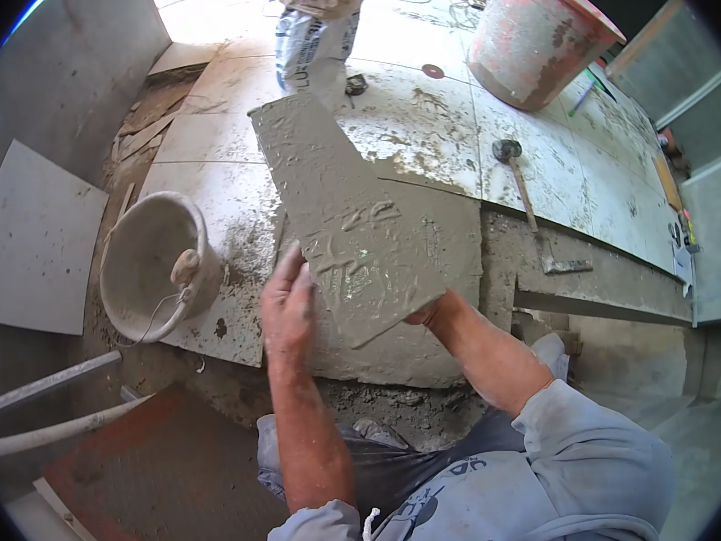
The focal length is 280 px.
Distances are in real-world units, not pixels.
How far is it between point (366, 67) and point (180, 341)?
1007mm

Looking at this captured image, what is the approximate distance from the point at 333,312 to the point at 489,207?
0.651 m

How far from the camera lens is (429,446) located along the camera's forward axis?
0.622 metres

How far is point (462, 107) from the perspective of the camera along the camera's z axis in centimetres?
77.3

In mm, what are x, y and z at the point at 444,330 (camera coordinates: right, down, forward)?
(101, 73, 321)

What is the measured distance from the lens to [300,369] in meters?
0.269

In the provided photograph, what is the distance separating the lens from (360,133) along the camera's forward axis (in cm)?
70.6

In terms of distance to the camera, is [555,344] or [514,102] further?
[514,102]

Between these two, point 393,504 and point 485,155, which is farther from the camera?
point 485,155

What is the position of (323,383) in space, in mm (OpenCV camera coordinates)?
(-88, 265, 613)

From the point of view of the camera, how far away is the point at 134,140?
0.719m

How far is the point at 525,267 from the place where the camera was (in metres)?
0.735

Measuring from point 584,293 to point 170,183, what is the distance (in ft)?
4.557

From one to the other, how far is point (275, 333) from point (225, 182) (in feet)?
1.831

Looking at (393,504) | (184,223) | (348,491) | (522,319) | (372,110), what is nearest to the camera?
(348,491)

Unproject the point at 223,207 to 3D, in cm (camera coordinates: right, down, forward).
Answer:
(-34.8, -16.1, 63.5)

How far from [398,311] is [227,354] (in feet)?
1.580

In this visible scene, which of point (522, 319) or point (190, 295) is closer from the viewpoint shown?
point (190, 295)

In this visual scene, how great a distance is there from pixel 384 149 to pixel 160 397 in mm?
869

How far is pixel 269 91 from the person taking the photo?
716 mm

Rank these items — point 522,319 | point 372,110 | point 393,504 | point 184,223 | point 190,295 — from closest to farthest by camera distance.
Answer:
point 393,504
point 190,295
point 184,223
point 372,110
point 522,319

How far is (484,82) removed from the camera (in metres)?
0.770

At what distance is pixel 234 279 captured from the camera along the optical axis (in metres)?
0.607
